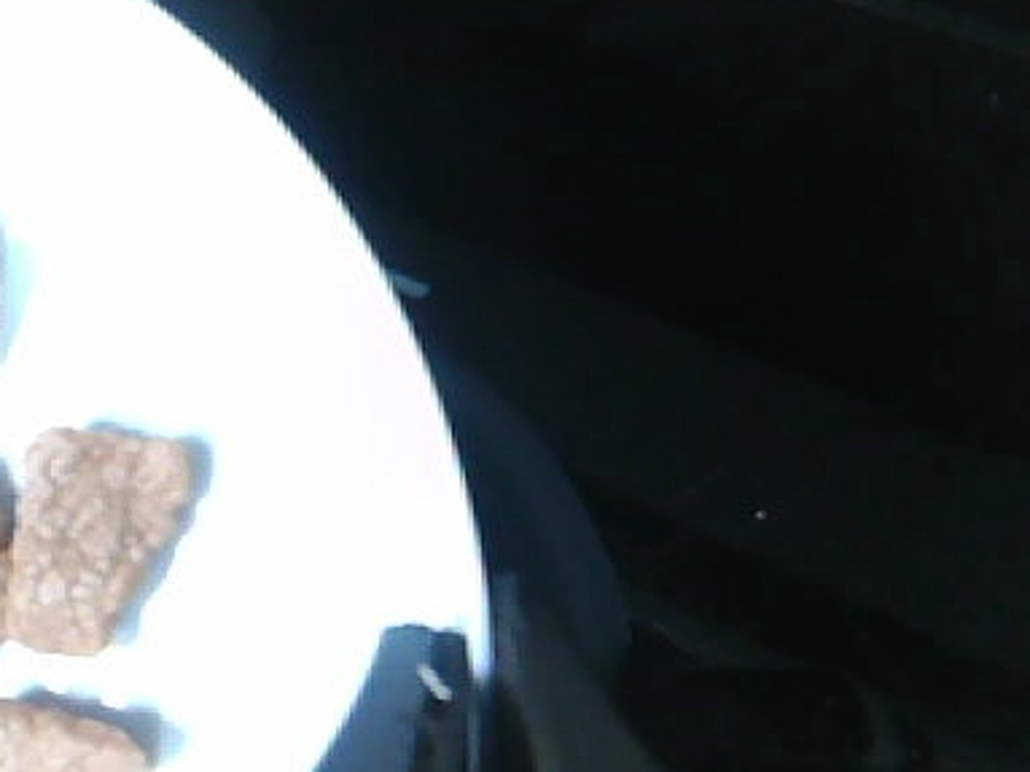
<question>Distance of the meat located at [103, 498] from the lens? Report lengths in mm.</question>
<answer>152 millimeters</answer>
